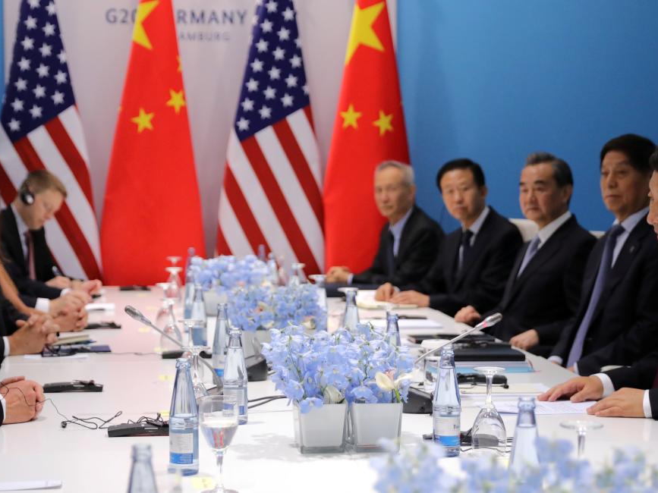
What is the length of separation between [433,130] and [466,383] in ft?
15.4

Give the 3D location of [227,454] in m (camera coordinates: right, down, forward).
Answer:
(-0.23, 0.47, 2.26)

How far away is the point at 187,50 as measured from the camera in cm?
751

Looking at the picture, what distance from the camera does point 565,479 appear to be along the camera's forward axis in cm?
122

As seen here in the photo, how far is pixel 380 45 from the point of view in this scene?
7.20 m

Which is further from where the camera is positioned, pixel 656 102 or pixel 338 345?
pixel 656 102

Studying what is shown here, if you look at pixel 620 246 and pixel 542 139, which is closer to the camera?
pixel 620 246

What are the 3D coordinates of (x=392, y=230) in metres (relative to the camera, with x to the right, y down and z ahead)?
(0.44, -0.11, 6.94)

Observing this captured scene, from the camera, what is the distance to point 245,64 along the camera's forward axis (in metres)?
7.54

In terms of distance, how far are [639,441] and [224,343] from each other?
1.37 m

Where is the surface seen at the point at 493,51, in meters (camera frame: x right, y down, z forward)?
(1.20, -1.42, 7.42)

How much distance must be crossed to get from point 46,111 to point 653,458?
220 inches

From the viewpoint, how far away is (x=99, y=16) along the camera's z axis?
288 inches

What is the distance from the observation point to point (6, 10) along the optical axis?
707cm

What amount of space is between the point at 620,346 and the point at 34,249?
4166 millimetres

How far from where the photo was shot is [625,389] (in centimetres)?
272

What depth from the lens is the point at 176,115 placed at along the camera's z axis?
708cm

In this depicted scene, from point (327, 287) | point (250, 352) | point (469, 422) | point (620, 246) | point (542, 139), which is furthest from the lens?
point (542, 139)

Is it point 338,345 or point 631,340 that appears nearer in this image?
point 338,345

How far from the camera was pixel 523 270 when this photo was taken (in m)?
5.23

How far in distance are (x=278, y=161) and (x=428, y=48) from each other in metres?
1.41

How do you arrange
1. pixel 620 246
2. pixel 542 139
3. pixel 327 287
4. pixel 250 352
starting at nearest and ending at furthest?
pixel 250 352 → pixel 620 246 → pixel 327 287 → pixel 542 139

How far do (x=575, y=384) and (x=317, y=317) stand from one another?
1.06m
